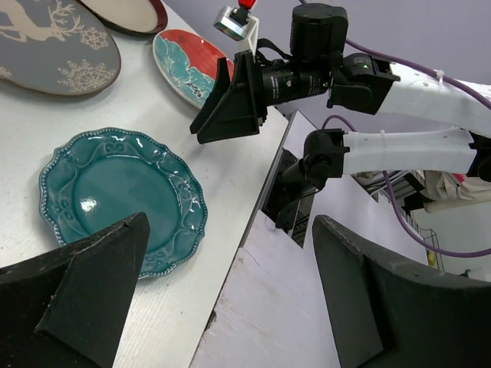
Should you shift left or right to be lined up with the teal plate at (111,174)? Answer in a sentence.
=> The teal plate at (111,174) is positioned to the gripper's left.
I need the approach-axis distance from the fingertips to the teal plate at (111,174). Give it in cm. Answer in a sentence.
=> Along the tool axis, the teal plate at (111,174) sits beyond the tool tip by 17.4 cm.
